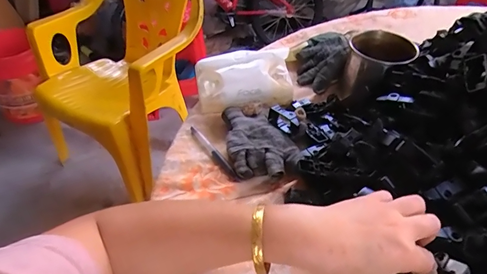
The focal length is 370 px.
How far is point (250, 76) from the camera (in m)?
0.55
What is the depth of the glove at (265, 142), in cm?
49.5
